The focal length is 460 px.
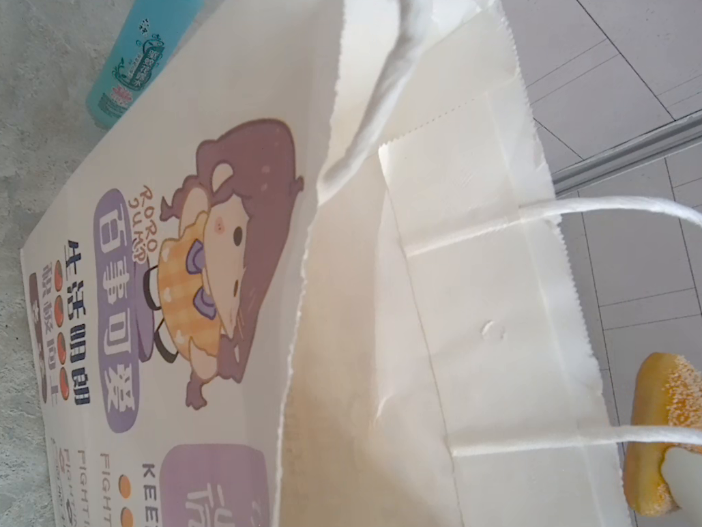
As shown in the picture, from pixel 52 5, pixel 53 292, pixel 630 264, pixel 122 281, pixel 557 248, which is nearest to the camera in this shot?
pixel 122 281

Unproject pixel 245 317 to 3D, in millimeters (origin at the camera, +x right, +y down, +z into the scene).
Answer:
(-28, 14, 117)

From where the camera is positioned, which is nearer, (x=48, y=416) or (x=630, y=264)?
(x=48, y=416)

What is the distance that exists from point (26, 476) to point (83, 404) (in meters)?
0.093

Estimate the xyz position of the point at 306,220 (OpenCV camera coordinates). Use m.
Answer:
(-0.011, -0.008, 0.102)

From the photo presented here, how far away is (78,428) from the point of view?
0.211 meters

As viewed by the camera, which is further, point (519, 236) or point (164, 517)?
point (519, 236)

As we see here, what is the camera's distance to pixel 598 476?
18.2cm

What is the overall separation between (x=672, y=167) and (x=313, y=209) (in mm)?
945

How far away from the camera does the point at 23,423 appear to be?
0.808 feet

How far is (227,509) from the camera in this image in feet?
0.386

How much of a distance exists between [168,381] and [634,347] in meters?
0.867

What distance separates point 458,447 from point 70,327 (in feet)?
0.656

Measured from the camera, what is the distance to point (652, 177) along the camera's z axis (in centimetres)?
89.1

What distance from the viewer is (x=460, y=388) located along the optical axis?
0.213m

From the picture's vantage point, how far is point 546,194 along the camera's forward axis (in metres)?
0.194

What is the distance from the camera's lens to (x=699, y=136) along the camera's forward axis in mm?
842

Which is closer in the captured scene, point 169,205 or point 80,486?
point 169,205

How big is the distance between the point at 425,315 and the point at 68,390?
19.0 cm

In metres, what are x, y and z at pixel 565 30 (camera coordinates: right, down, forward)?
(0.255, -0.265, 0.650)

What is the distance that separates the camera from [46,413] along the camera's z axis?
24.6cm

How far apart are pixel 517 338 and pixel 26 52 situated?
0.367m

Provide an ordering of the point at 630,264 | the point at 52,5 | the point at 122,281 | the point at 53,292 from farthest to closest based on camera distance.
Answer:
the point at 630,264 → the point at 52,5 → the point at 53,292 → the point at 122,281
